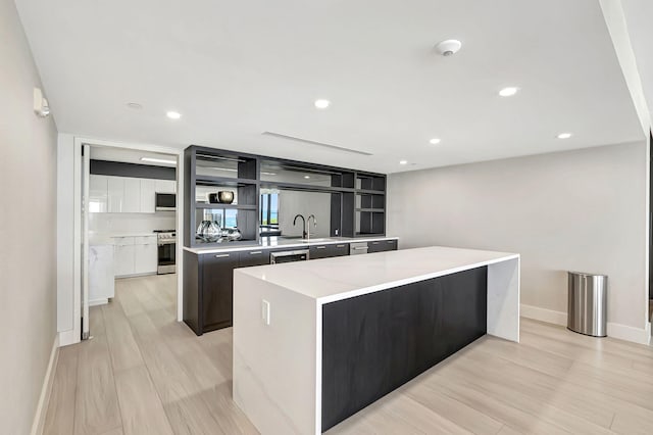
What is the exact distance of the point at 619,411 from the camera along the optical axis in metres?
2.11

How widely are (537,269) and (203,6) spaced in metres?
4.59

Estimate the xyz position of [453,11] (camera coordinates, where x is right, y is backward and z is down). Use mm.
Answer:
(507, -1225, -821)

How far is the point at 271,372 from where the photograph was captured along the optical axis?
185 cm

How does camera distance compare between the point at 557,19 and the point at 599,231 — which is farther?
the point at 599,231

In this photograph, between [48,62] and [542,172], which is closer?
[48,62]

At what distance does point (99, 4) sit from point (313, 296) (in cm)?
154

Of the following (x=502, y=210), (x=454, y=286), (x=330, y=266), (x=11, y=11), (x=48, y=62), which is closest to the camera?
(x=11, y=11)

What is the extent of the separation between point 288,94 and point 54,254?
2765mm

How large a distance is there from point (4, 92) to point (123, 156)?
4898 millimetres

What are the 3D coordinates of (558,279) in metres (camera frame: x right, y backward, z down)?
(2.94, -3.89, 0.78)

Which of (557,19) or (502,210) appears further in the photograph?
(502,210)

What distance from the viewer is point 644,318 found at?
10.8ft

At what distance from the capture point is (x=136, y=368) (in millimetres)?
2672

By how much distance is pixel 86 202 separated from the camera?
329 centimetres

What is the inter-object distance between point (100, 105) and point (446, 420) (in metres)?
3.34

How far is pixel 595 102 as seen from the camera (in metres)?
2.18

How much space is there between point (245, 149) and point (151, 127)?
112 cm

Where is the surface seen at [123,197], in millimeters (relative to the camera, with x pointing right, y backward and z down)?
(-3979, -6023, -391)

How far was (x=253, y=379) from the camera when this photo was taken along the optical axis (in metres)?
2.01

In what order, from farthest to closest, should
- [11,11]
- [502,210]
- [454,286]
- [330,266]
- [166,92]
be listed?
[502,210] → [454,286] → [330,266] → [166,92] → [11,11]

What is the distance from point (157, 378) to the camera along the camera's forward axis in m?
2.51

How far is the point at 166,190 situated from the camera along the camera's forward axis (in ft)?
21.3
